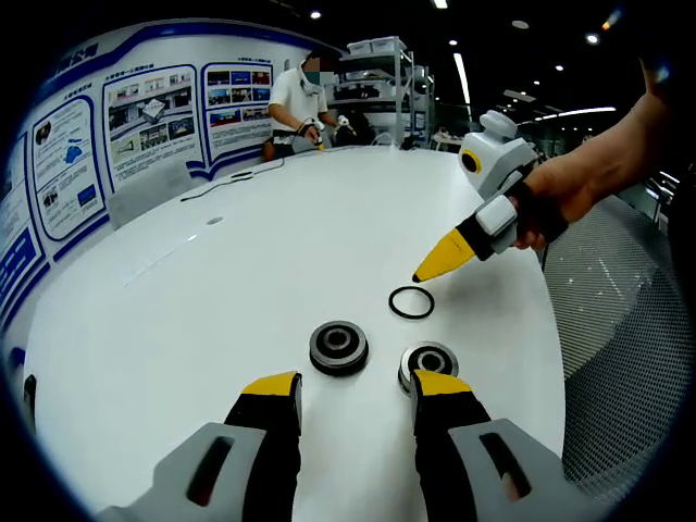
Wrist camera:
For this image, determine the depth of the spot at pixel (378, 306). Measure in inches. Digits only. 8.4
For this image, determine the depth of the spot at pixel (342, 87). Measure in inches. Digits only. 82.1
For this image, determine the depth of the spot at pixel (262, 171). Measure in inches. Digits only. 35.3
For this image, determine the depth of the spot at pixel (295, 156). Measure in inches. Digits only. 51.0
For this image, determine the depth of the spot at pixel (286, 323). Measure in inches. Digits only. 7.8
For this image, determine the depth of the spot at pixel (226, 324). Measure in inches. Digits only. 7.7
